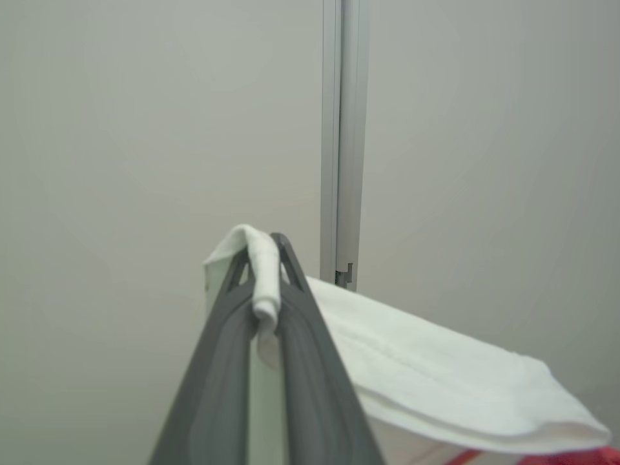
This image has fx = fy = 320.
### am i right that the spot at pixel (482, 214) is further from camera than the vertical aluminium post at (340, 129)
True or false?
true

### If I'm looking through this camera, how far away is the spot at pixel (436, 212) in centimeters? A rough figure will do.
approximately 55 centimeters

### What's the length of the vector from the vertical aluminium post at (340, 129) to the spot at pixel (41, 320) in centimeters? A rough figure will do.
approximately 48 centimeters

### How far from the camera would you say the spot at pixel (37, 254) is in centimeters? A rough figure will do.
approximately 34 centimeters

### Distance of the spot at pixel (75, 388) from the lens in centimeters? A rough figure will do.
approximately 39 centimeters

### So how far away from us is the spot at pixel (76, 345) in this picture in centimeters? A rough figure will do.
approximately 38 centimeters

